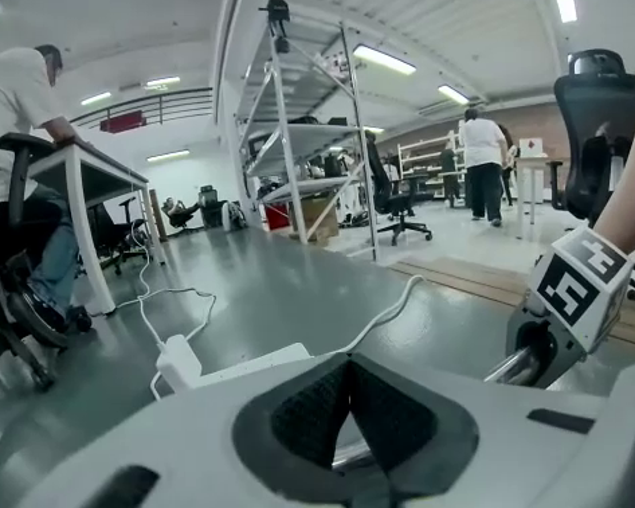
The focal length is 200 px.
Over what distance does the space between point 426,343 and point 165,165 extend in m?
7.035

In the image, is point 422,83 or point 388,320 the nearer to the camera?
point 388,320

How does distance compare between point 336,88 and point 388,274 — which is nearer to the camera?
point 388,274

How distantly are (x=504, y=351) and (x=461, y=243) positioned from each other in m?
1.730

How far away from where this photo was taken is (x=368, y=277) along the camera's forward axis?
571mm

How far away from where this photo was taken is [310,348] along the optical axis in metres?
0.337

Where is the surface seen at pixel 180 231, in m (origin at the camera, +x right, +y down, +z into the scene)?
(-4.080, -0.647, 5.552)

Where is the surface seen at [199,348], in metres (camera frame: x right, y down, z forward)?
(-0.258, 0.201, 0.391)

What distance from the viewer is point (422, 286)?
1.479ft

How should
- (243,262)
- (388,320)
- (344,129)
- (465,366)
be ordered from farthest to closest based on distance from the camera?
(344,129) > (243,262) > (388,320) > (465,366)

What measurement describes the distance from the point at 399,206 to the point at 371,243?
60.4cm

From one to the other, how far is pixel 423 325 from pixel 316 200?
1.520 m

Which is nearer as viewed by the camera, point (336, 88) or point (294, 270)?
point (294, 270)

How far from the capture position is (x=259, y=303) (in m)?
0.559

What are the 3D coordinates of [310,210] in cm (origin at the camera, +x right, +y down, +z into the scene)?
(-6.2, -37.8, 173.8)

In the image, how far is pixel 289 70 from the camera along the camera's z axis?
1.080m

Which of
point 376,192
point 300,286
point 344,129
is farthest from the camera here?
point 376,192

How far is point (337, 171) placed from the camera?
146.4cm

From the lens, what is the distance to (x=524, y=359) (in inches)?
5.43

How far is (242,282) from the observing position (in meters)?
0.746

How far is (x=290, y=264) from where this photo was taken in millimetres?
854

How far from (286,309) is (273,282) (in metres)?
0.216

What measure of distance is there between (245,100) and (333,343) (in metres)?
2.731
